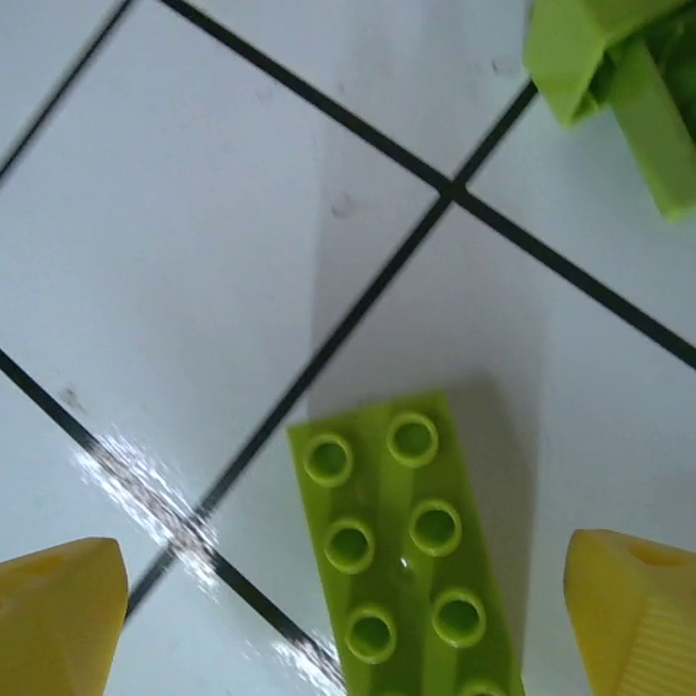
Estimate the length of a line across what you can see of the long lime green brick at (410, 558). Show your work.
True size ≈ 3.1 cm
Opposite edges: (321, 580), (484, 540)
Size in the image = √((484 - 321)² + (580 - 540)²) = 168 px
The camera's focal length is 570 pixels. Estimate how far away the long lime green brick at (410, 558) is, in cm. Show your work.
Depth = focal length · true size / size in the image = 570 · 3.1 / 168 = 10.5 cm
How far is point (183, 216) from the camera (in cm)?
14.1
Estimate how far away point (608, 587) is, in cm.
7.9
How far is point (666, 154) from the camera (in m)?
0.105
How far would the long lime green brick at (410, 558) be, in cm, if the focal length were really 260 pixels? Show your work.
Depth = focal length · true size / size in the image = 260 · 3.1 / 168 = 4.8 cm
